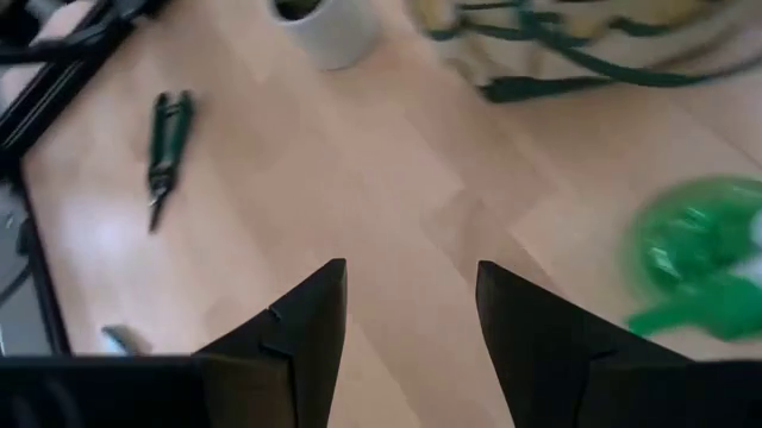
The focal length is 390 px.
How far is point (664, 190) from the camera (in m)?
0.253
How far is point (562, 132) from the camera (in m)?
0.285
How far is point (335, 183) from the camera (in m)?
0.353
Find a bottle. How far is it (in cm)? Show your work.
Location: (703, 256)
Edge pixels: (694, 182), (694, 326)
Size in the image = 326 - 182 = 144 px
Actual size: about 9.1 cm
Distance = focal length * actual size / size in the image = 390 * 9.1 / 144 = 24.6 cm
